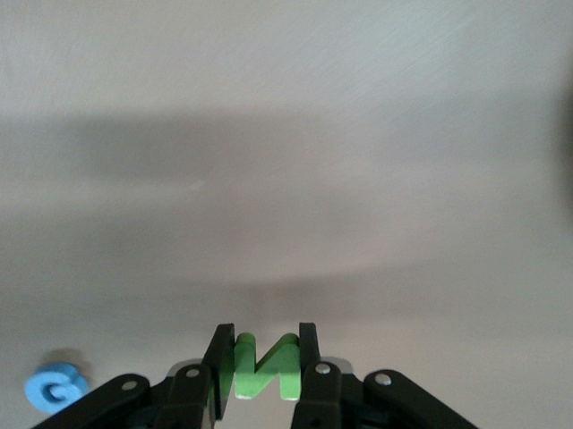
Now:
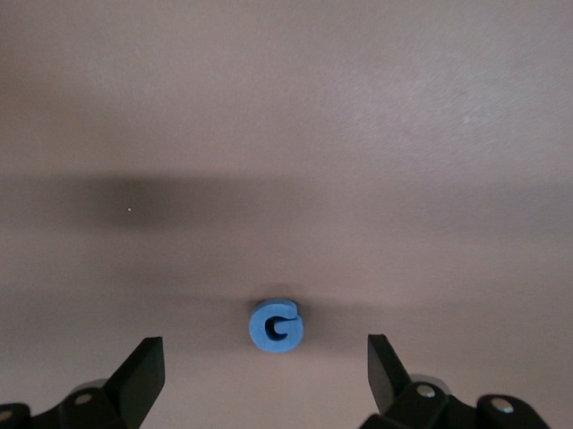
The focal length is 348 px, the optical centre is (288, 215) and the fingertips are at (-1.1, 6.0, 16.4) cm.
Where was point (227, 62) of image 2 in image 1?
out of view
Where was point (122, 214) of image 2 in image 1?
out of view
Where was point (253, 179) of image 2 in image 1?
out of view
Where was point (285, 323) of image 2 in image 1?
[61, 388]
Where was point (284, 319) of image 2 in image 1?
[62, 382]
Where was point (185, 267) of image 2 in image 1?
out of view
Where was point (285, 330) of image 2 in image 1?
[62, 393]
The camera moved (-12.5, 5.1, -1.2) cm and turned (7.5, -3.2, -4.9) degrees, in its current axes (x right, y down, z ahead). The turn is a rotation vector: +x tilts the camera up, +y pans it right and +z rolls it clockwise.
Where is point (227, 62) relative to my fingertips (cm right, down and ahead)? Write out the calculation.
Same point in image 1: out of view, so can't triangulate
Estimated depth ≈ 18.4 cm
Right of the camera = (x − centre x) × depth / focal length = (227 − 288) × 18.4 / 348 = -3.2 cm
Down from the camera = (y − centre y) × depth / focal length = (62 − 215) × 18.4 / 348 = -8.1 cm
From the fingertips = (right, down, depth) − fingertips = (-3.2, -8.1, 18.4) − (-1.1, 6.0, 16.4) = (-2.1, -14.1, 2.0) cm
Between the fingers? no
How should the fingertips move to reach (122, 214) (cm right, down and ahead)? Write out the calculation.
Same point in image 1: out of view, so can't triangulate
Estimated depth ≈ 20.2 cm
Right of the camera = (x − centre x) × depth / focal length = (122 − 288) × 20.2 / 348 = -9.6 cm
Down from the camera = (y − centre y) × depth / focal length = (214 − 215) × 20.2 / 348 = -0.1 cm
From the fingertips = (right, down, depth) − fingertips = (-9.6, -0.1, 20.2) − (-1.1, 6.0, 16.4) = (-8.5, -6.1, 3.8) cm
Between the fingers? no
